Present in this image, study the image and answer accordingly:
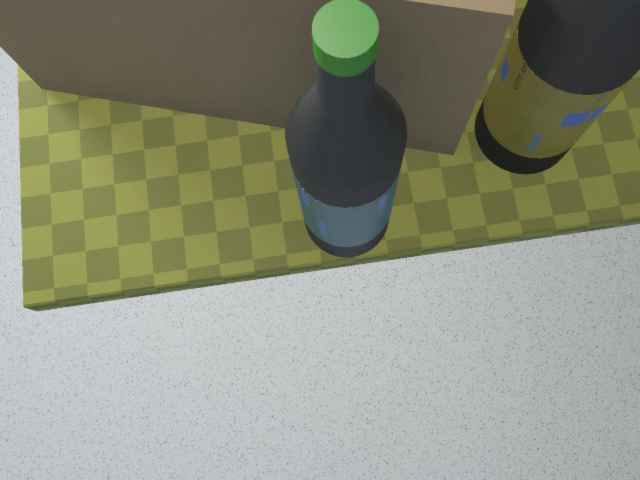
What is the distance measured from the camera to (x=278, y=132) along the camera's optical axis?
60.2cm

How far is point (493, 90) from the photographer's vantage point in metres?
0.52

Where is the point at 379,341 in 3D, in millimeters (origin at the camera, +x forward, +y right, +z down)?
(1476, 137, 233)

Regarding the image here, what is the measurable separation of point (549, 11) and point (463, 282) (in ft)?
3.80

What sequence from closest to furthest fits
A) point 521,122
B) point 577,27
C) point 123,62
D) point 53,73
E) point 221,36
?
point 577,27, point 221,36, point 521,122, point 123,62, point 53,73

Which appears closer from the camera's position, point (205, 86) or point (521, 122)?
point (521, 122)

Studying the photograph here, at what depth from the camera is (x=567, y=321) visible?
1.47 metres

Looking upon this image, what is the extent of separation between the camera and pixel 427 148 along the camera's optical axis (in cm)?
58.6

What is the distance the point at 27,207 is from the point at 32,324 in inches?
40.82

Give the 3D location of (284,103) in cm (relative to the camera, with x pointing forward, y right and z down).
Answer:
(55.1, -3.0, -11.7)

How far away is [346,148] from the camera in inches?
14.25

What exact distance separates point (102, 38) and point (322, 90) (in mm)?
257

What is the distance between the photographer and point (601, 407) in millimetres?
1420

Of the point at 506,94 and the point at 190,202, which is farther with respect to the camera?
the point at 190,202

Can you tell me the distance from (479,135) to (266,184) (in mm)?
198

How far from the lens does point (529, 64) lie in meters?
0.44

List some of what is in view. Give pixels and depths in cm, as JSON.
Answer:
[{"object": "bottle", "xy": [346, 135], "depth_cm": 35.4}]

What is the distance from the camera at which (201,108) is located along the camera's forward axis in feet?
1.95
